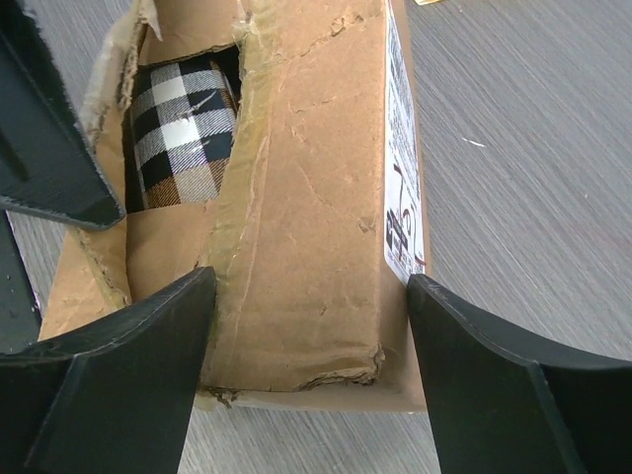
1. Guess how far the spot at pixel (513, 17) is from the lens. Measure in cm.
42.9
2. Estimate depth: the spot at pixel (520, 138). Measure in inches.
14.4
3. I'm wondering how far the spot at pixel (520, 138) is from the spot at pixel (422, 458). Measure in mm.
293
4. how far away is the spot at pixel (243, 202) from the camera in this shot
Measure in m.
0.155
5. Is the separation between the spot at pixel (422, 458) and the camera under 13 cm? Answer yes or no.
No.
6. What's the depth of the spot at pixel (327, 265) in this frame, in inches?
5.2
